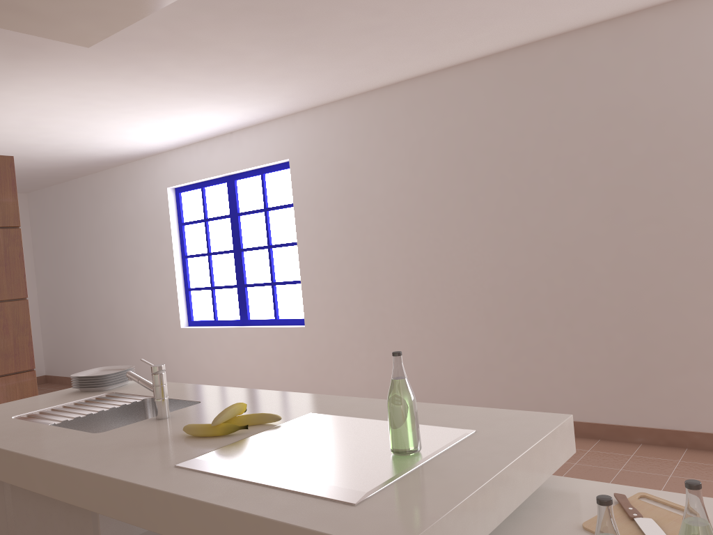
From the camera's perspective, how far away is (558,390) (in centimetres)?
395

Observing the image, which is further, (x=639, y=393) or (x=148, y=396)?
(x=639, y=393)

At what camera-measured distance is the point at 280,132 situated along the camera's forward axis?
5267 millimetres

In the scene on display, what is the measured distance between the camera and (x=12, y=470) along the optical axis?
1766 millimetres

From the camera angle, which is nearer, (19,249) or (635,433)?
(19,249)

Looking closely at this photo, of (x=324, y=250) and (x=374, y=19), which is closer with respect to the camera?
(x=374, y=19)

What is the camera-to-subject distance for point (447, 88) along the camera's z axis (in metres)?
4.28

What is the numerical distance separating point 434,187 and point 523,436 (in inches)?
122

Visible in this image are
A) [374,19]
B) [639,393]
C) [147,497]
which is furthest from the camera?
[639,393]

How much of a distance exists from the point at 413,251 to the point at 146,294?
341 cm

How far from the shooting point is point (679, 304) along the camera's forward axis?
137 inches

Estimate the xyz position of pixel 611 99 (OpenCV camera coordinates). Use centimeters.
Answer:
(150, -98, 363)

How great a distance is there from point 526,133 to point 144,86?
249 centimetres

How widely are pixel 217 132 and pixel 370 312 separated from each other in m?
2.22

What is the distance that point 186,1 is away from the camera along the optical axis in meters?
2.83

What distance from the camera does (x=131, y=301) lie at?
680 centimetres

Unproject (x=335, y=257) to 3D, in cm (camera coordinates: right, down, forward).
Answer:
(-17, -8, 500)

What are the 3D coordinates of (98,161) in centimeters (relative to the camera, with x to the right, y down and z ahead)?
(-268, -110, 643)

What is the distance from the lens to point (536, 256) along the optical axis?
13.0ft

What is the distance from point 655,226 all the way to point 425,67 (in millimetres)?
1800

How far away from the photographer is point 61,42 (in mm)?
3178

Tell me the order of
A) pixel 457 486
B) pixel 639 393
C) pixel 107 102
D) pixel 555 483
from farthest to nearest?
pixel 107 102
pixel 639 393
pixel 555 483
pixel 457 486

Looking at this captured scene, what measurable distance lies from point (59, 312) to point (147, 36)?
220 inches
